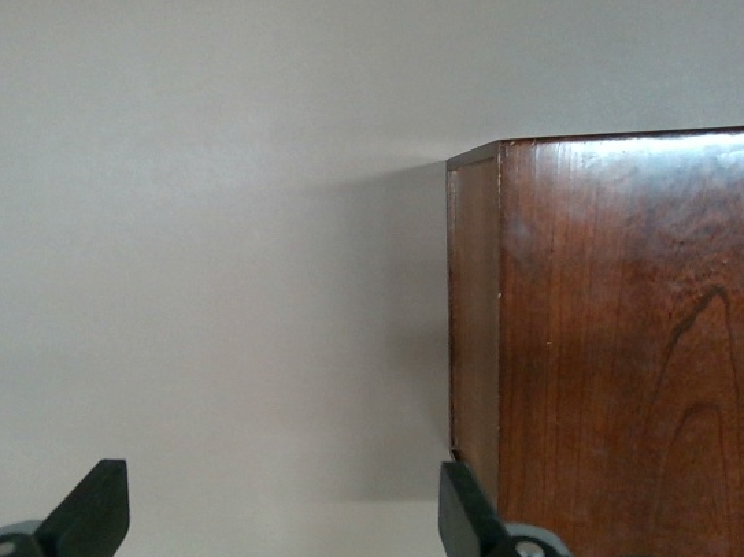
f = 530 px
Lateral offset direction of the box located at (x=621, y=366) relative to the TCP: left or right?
Right.

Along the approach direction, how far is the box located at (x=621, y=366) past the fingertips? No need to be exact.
About 23 cm.

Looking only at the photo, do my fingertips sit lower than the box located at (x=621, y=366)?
Yes.

